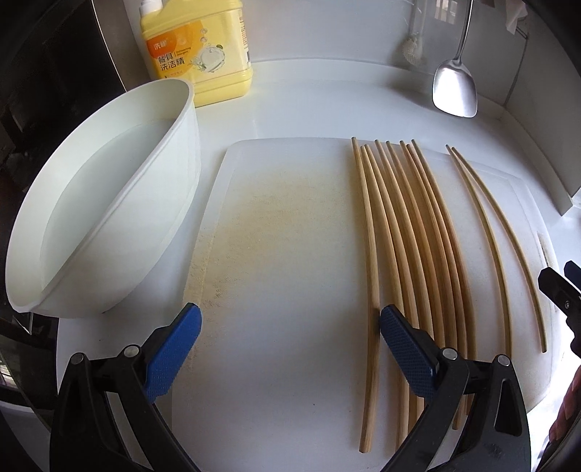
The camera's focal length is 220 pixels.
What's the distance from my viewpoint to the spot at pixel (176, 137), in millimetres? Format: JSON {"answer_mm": 115}
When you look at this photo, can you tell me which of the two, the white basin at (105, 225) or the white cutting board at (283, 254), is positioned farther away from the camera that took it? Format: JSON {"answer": "white cutting board"}
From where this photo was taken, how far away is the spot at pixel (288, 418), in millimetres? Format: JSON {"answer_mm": 95}
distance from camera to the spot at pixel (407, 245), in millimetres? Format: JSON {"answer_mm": 135}
